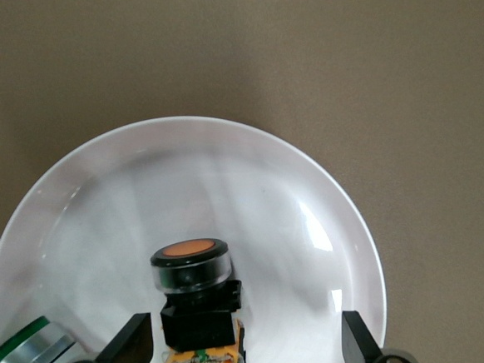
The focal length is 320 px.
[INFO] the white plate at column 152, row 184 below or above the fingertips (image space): above
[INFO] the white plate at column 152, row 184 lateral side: left
